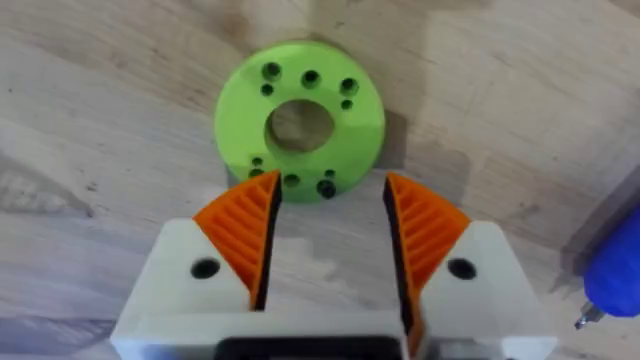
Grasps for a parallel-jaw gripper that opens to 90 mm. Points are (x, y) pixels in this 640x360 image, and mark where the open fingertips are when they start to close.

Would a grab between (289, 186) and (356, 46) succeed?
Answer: Yes

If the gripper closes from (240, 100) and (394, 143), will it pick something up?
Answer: No

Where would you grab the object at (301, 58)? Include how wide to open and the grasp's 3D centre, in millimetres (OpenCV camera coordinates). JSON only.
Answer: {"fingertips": [[278, 183], [325, 32]], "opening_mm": 90, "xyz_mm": [-13, -33, 202]}

